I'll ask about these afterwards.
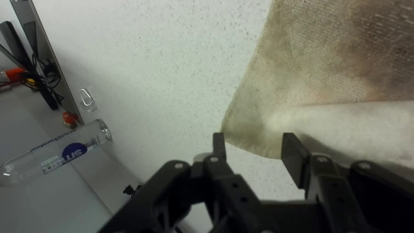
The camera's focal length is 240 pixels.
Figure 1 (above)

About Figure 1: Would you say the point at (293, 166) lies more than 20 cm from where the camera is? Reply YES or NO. NO
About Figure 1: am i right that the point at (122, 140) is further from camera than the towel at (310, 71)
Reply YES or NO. YES
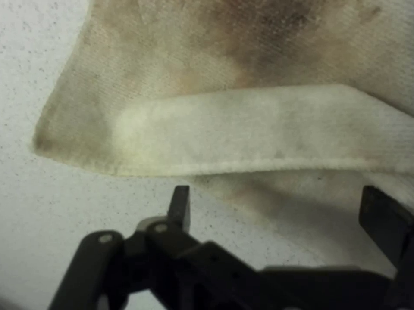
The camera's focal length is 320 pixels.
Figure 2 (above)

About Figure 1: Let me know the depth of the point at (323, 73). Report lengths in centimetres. Maybe 16.8 cm.
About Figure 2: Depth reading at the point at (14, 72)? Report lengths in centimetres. It's 23.4 cm away.
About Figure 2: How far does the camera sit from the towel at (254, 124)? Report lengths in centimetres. 15.6 cm, roughly.
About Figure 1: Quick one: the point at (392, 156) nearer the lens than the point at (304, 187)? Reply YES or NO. NO
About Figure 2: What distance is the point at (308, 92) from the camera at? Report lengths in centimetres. It's 15.0 cm away.
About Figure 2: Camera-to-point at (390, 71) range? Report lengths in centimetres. 13.7 cm.
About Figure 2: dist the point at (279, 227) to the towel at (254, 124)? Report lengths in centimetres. Somewhere around 8.1 cm.
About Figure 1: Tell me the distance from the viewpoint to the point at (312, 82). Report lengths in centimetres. That's 17.7 cm.
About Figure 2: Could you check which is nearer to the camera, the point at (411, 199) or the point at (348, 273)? The point at (348, 273) is nearer.
